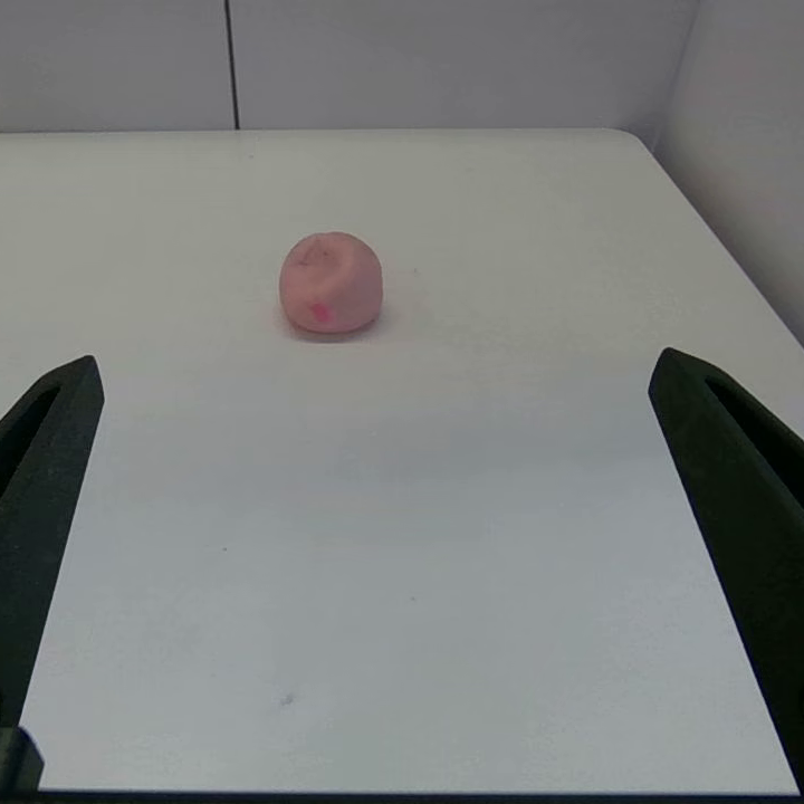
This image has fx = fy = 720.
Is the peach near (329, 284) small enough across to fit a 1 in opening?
no
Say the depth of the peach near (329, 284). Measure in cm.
Depth: 40.6 cm.
